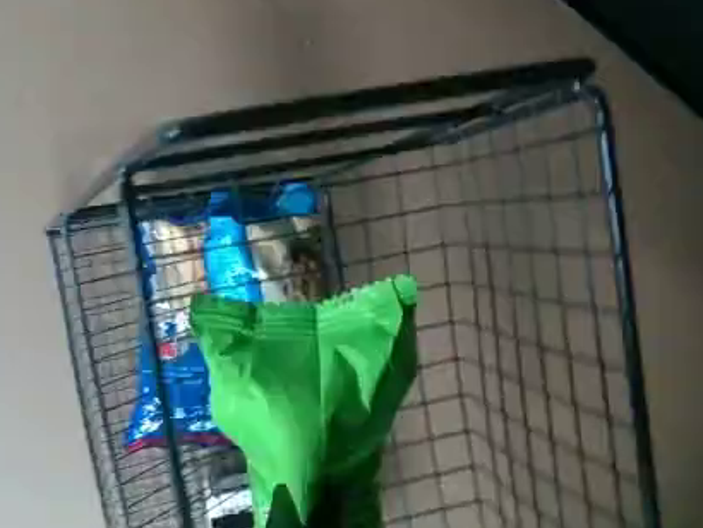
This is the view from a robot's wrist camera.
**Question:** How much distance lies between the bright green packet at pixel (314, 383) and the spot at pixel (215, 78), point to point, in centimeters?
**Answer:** 43.3 cm.

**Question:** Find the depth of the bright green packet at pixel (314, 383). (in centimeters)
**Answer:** 15.7 cm.

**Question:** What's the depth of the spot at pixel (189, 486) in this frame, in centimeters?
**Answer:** 54.3 cm.

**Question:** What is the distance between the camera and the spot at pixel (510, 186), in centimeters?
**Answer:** 60.2 cm.

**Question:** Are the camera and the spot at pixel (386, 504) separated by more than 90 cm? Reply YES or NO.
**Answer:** NO.

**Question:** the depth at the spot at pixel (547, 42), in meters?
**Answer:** 0.604 m.

